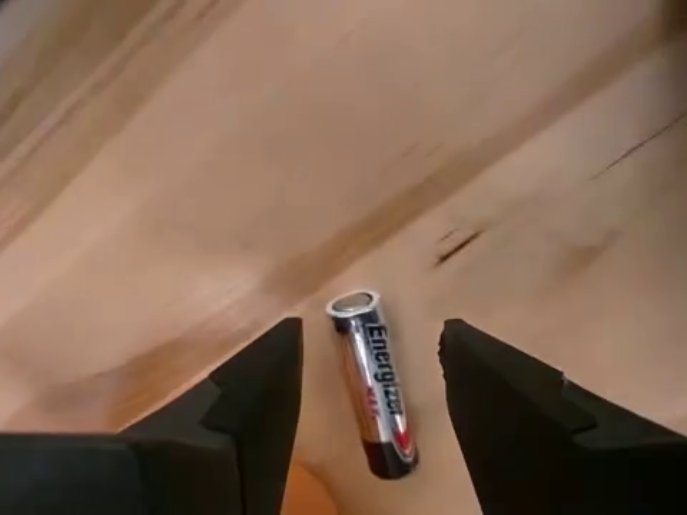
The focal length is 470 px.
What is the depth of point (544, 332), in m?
0.12
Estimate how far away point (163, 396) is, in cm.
13.8
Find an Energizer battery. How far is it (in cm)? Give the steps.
Pixel: (371, 382)
Edge pixels: (350, 294), (397, 478)
Apparent size = √((397 − 350)² + (478 − 294)²) = 190 px
Real size ≈ 4.9 cm
Depth = focal length × real size / apparent size = 470 × 4.9 / 190 = 12.1 cm
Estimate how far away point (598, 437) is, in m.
0.06
